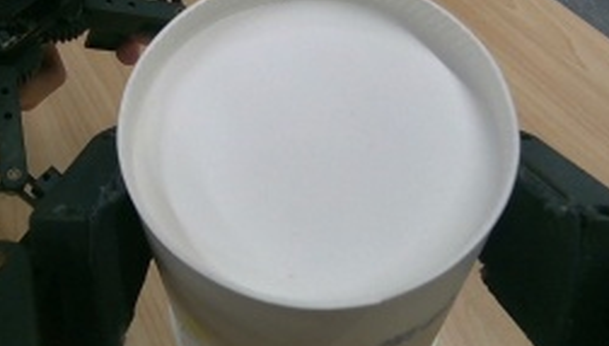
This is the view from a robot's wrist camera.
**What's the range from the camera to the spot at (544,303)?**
approximately 3.2 in

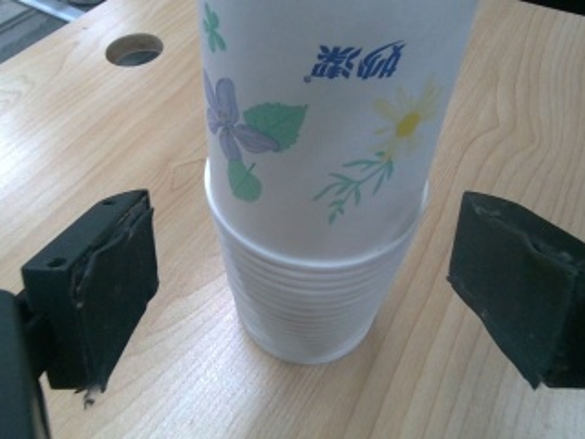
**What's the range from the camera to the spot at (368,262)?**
approximately 4.6 in

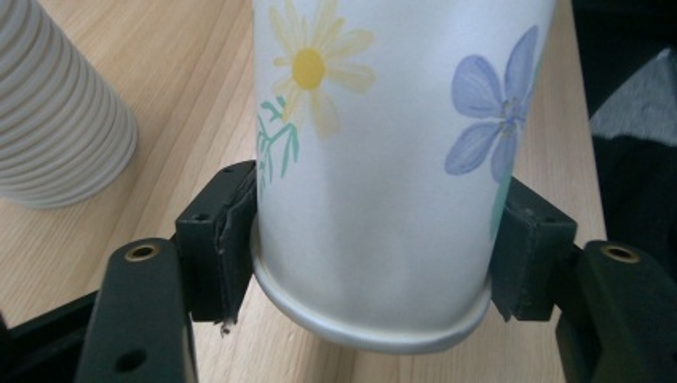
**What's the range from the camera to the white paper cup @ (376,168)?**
approximately 2.1 in

